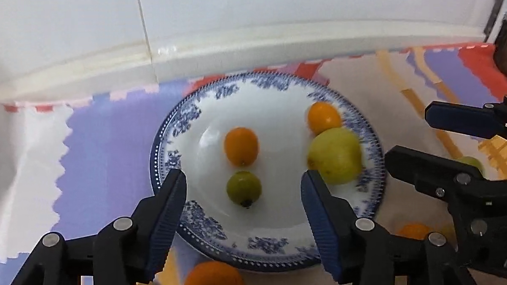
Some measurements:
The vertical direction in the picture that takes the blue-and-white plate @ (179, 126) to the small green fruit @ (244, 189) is down.
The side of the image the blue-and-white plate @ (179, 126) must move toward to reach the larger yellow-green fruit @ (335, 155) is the right.
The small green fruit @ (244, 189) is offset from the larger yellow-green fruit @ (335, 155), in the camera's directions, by 72mm left, 25mm down and 0mm back.
